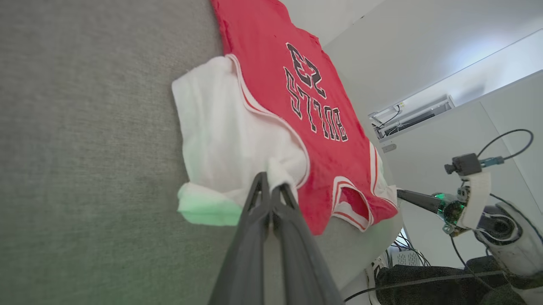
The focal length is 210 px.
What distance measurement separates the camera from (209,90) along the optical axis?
0.140m

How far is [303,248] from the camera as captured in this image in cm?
6.1

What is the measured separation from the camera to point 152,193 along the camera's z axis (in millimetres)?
121

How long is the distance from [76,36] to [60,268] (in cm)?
12.3

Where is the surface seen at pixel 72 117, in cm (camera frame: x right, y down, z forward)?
(-10.1, -1.5, 10.4)

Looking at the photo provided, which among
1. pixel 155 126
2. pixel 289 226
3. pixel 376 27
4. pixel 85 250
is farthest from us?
pixel 376 27

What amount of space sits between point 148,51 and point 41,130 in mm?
80

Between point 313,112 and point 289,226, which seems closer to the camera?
point 289,226

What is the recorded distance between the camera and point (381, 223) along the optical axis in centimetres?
37.1

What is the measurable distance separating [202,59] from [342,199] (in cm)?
22.5

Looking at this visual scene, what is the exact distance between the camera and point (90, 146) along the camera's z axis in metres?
0.106

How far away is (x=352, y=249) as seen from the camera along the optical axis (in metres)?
0.271

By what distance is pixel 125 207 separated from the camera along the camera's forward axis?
0.363 ft

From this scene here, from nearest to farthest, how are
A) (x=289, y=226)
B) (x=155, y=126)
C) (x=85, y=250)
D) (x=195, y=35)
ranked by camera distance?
(x=289, y=226) < (x=85, y=250) < (x=155, y=126) < (x=195, y=35)

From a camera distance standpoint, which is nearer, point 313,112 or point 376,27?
point 313,112

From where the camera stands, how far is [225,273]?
56mm

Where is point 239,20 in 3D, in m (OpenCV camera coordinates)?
(-0.034, -0.145, 0.239)

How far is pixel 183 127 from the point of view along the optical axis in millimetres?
138

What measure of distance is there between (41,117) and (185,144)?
6.9 centimetres

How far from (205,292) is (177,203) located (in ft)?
0.195

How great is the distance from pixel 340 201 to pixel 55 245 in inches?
10.05

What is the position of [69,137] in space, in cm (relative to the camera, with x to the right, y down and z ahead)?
(-10.0, -0.4, 10.1)
